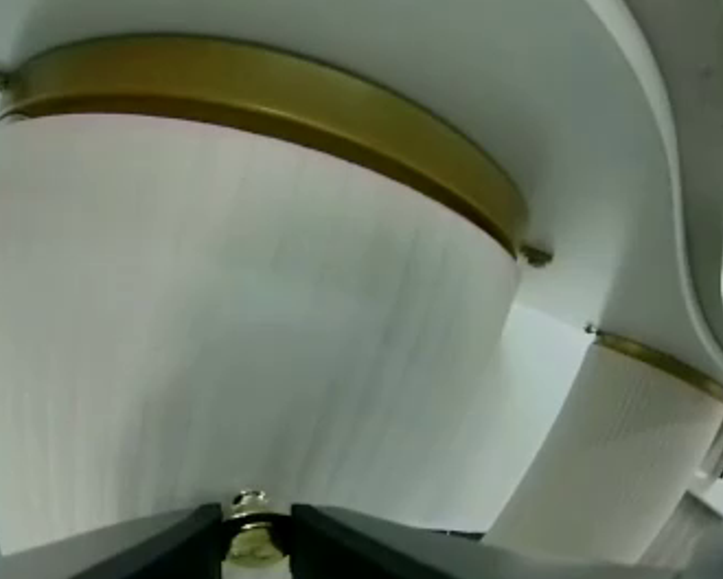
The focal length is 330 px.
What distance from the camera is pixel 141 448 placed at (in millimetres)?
76

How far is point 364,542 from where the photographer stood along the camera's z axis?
69mm

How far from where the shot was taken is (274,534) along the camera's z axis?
8.3cm

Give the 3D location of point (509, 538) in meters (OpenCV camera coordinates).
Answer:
(0.320, 0.459, 0.546)

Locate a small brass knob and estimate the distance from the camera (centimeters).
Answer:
[253,542], 7.9 centimeters

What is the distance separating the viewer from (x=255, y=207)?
81 mm

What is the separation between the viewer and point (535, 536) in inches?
20.00

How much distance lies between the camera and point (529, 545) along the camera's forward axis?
1.666 feet

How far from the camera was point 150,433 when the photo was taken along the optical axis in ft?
0.25

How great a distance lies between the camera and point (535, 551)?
19.37 inches

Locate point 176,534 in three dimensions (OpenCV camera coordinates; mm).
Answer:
(-45, 64, 62)

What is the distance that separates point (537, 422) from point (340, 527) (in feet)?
2.65
